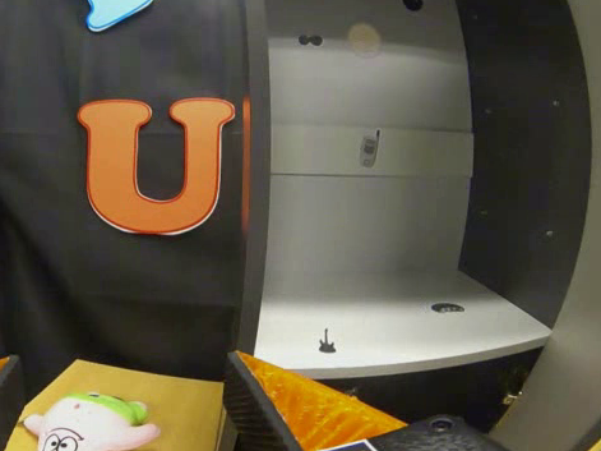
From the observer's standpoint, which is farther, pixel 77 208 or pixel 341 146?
pixel 77 208

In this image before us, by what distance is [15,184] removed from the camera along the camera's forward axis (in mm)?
653

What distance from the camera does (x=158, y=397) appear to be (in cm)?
66.8

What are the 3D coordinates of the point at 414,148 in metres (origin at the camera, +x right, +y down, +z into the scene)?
(0.167, -0.113, 0.551)

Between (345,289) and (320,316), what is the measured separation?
3.69 inches

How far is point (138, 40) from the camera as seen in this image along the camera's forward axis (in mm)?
653

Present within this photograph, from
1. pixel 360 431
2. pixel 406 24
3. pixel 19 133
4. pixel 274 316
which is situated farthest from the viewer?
pixel 19 133

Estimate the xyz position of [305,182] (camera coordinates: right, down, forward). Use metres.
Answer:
(0.008, -0.064, 0.542)

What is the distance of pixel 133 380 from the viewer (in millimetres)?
708

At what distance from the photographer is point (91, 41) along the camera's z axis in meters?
0.641

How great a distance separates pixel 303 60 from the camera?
0.510 metres

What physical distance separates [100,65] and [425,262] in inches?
27.63

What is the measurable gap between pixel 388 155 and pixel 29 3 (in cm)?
79.0

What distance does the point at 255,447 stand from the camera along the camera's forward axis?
0.386 ft

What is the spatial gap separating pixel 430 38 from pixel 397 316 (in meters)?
0.426

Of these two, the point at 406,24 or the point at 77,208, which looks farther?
the point at 77,208

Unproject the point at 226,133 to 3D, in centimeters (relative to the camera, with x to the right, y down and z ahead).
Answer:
(-12.6, -18.4, 68.9)

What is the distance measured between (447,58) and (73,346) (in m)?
0.923

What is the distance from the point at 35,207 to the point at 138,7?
51.6 centimetres

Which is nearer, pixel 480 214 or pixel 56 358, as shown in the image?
pixel 480 214

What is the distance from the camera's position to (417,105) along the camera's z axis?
541 millimetres

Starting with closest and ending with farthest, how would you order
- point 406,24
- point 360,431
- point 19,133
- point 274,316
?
point 360,431, point 274,316, point 406,24, point 19,133

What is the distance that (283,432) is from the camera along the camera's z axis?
0.105m
